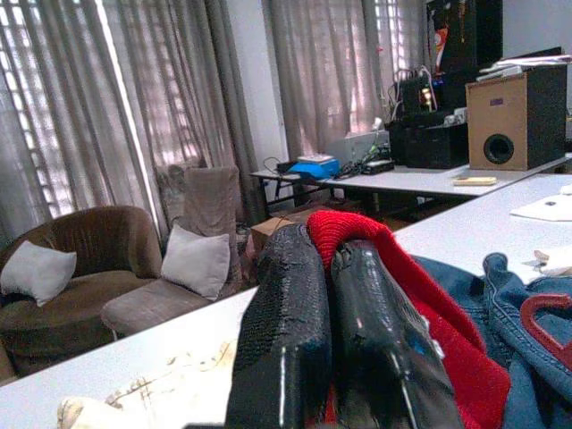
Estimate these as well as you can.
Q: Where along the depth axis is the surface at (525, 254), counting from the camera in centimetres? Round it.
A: 65 centimeters
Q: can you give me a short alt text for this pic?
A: a black robot gripper over a white table with red and blue fabric, in a room with curtains and brown chairs.
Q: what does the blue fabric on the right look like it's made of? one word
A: denim
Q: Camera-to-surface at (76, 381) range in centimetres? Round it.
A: 51 centimeters
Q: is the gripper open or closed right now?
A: mostly closed
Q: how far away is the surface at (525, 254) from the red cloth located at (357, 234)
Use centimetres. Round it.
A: 70 centimeters
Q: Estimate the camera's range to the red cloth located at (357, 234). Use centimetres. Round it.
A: 8 centimeters
